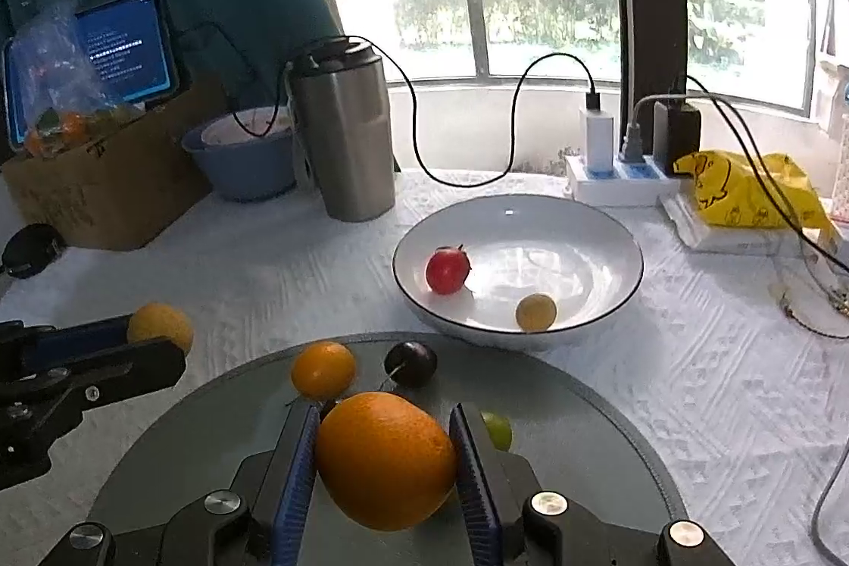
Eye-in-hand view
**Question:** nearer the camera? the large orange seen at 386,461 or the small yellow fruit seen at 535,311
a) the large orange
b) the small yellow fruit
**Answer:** a

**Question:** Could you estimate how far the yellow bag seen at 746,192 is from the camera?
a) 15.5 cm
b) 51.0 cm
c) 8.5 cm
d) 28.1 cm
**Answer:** d

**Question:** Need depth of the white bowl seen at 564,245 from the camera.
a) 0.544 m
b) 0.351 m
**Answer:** b

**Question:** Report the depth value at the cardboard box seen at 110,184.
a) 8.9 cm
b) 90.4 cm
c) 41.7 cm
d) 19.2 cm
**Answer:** c

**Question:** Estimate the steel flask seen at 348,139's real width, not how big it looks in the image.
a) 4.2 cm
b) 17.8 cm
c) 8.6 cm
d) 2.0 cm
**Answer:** c

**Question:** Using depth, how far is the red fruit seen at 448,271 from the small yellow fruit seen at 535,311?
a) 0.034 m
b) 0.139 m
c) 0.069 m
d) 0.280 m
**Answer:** c

